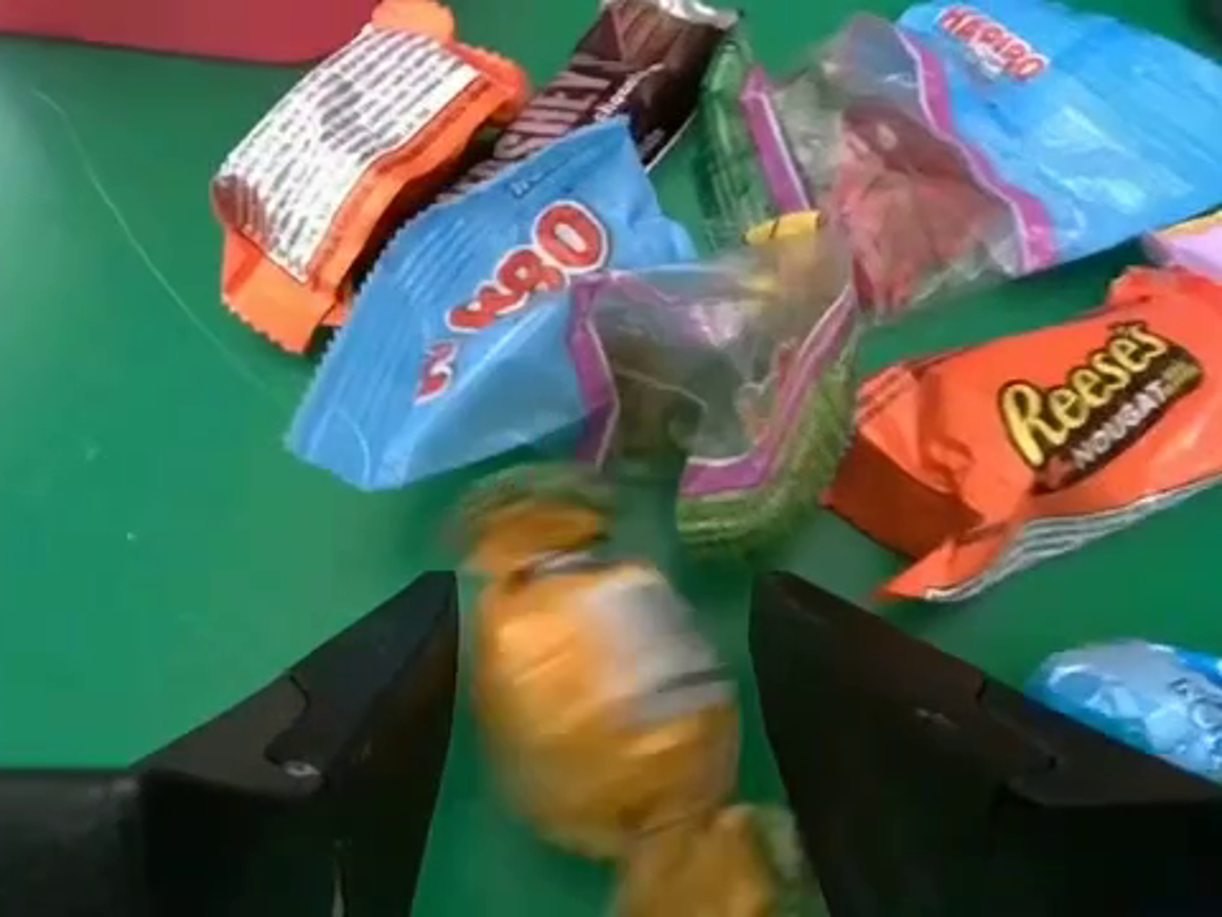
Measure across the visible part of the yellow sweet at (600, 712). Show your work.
Physical size: about 3.2 cm
Edges: (489, 759), (721, 663)
Size in the image = sqrt((721 - 489)^2 + (759 - 663)^2) = 251 px
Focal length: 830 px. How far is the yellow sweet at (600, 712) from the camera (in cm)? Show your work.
Depth = focal length * physical size / size in the image = 830 * 3.2 / 251 = 10.6 cm
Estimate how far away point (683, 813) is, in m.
0.10
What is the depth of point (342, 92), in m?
0.14
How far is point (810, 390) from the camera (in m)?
0.11
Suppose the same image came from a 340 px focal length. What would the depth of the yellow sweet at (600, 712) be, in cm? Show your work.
Depth = focal length * physical size / size in the image = 340 * 3.2 / 251 = 4.3 cm
